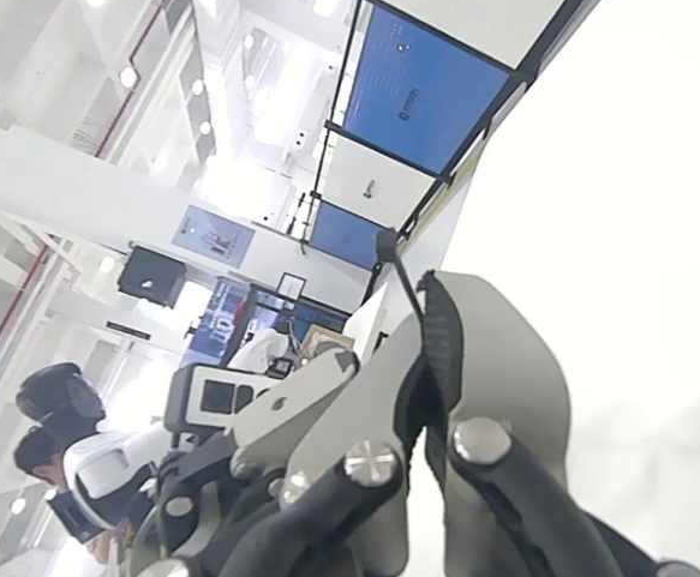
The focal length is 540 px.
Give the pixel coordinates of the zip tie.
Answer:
(386, 244)

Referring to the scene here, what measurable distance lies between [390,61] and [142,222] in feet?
6.526

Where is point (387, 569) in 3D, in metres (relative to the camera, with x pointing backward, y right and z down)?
(-0.089, 0.007, 0.048)

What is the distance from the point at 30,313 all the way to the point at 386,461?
5205mm

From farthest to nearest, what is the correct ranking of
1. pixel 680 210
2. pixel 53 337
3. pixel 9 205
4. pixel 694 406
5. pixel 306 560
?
pixel 53 337 > pixel 9 205 > pixel 680 210 > pixel 694 406 > pixel 306 560

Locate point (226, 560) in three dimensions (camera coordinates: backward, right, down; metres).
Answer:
(-0.078, -0.016, 0.038)

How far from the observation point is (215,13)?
16.504 ft

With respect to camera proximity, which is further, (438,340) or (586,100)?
(586,100)

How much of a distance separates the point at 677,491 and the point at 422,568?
0.845 feet

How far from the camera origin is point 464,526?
3.30 inches

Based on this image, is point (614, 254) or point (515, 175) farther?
point (515, 175)

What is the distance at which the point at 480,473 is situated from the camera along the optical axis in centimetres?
7.9

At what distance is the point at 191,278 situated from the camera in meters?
3.791

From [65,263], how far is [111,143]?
1011mm

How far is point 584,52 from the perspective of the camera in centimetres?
43.2

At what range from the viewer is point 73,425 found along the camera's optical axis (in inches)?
65.39

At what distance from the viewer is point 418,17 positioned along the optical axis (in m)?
2.273

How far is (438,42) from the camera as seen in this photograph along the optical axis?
2.356 meters
